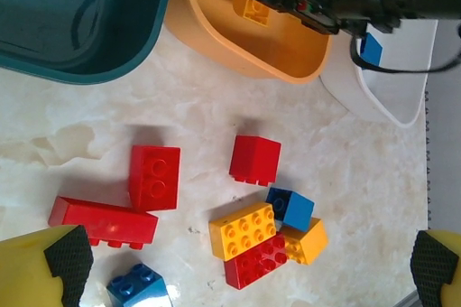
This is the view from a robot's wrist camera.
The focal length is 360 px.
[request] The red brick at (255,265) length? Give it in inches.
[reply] The estimate for the length of the red brick at (255,265) is 3 inches.
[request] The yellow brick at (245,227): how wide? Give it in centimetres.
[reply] To fit around the yellow brick at (245,227), the fingers should spread 4 centimetres.
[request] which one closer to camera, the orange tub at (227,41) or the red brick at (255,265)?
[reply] For the orange tub at (227,41) versus the red brick at (255,265), closer to the camera is the orange tub.
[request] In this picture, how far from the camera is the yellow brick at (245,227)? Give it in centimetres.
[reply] Looking through the camera, the yellow brick at (245,227) is about 32 centimetres away.
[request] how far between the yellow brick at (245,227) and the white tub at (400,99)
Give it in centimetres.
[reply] Taking depth into account, the yellow brick at (245,227) and the white tub at (400,99) are 29 centimetres apart.
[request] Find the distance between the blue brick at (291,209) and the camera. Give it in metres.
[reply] From the viewpoint of this photo, the blue brick at (291,209) is 0.35 metres away.
